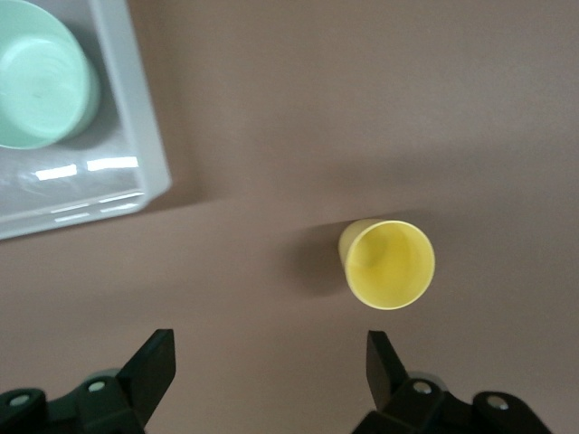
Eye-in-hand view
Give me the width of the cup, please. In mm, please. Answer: Roughly 80 mm
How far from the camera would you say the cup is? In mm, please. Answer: Roughly 365 mm
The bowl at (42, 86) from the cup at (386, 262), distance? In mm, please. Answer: Roughly 380 mm
